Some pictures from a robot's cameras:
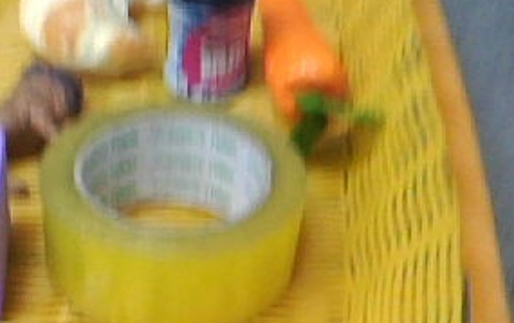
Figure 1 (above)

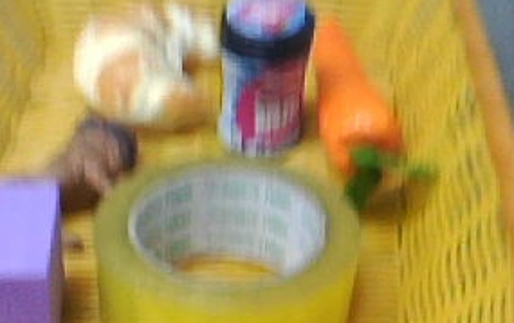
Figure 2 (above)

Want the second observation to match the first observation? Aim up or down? down
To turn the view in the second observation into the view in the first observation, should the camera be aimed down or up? down
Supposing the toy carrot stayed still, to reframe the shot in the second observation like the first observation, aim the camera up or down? down
